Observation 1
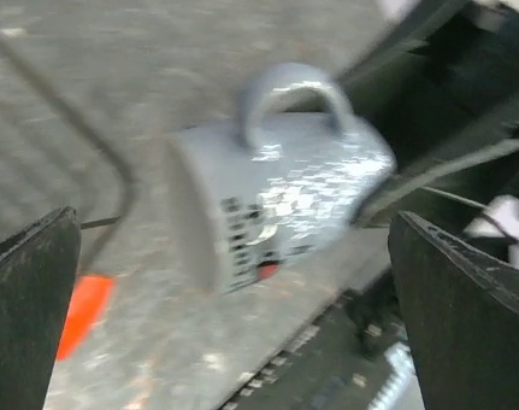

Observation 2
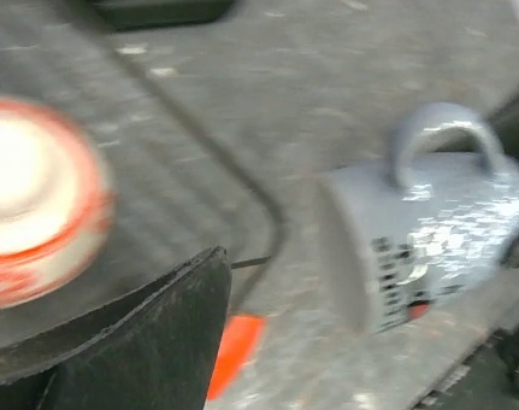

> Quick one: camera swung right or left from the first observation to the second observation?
left
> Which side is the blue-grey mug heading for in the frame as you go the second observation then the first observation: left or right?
left
